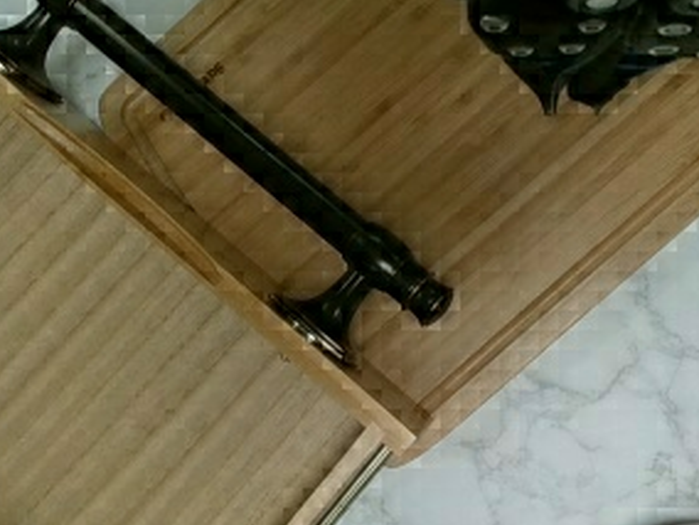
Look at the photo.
Prompt: Using depth, how far is point 520,361 from the black bar handle located at 232,139 (inches)? Roughly is fine.
Response: Roughly 8 inches.

Prompt: Tell me if the black bar handle located at 232,139 is beyond 30 inches from the camera.
Response: Nope.

Prompt: please estimate depth for the cutting board located at 481,203
Measure in inches. Roughly is fine.
Response: Roughly 17 inches.

Prompt: Give me the depth of point 239,469. Measure in inches. Roughly is fine.
Response: Roughly 17 inches.

